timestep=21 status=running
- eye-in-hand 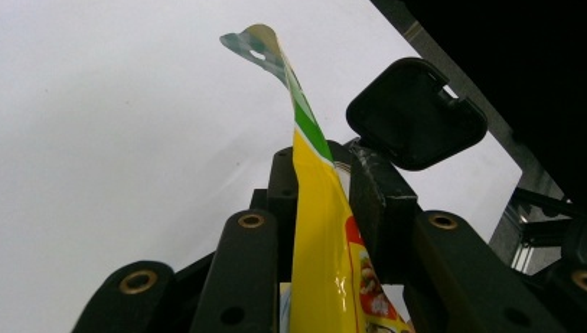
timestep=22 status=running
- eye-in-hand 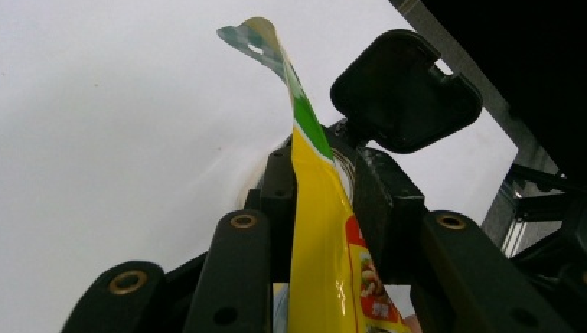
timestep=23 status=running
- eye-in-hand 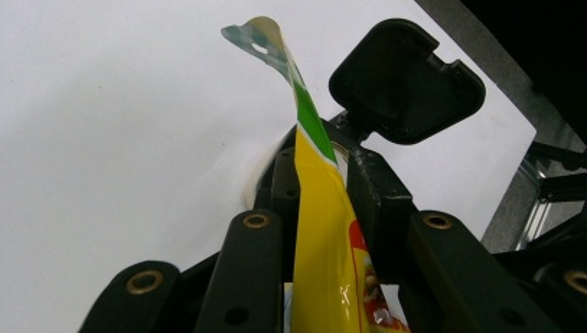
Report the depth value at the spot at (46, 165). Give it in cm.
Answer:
23.0 cm.
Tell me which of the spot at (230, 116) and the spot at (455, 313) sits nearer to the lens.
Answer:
The spot at (455, 313).
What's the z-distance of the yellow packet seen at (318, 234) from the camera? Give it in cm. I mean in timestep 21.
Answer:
7.9 cm.
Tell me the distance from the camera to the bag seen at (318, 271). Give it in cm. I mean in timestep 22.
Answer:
7.7 cm.
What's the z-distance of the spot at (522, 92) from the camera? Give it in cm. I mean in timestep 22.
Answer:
113.6 cm.
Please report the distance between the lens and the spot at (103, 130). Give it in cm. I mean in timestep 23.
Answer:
24.6 cm.
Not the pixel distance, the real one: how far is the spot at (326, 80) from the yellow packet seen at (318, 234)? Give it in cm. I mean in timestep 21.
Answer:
29.7 cm.
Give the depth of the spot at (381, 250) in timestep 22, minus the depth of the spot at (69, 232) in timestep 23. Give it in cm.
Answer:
-14.7 cm.
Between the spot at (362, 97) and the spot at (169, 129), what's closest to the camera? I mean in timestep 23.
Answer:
The spot at (362, 97).
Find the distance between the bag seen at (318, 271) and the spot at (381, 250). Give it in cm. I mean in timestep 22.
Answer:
1.8 cm.
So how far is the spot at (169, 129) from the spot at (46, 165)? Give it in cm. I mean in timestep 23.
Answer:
9.0 cm.
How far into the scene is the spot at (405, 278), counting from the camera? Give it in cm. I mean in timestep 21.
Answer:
8.3 cm.
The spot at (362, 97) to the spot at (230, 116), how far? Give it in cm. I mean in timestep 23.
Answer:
12.9 cm.
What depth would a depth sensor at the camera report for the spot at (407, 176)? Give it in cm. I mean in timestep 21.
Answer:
35.6 cm.
